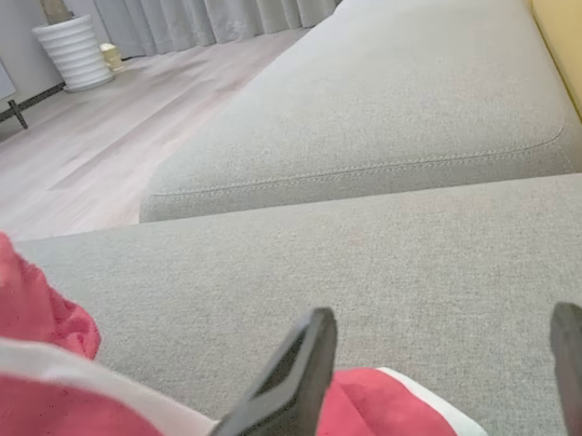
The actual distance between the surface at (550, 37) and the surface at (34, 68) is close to one hundred twenty-nine inches.
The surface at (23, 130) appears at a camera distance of one hundred nineteen inches.
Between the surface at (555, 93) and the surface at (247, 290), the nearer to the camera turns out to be the surface at (247, 290).
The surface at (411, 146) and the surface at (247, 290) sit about thirteen inches from each other.
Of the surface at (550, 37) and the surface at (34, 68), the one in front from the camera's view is the surface at (550, 37).
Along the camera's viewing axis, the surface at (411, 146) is twenty-three inches out.
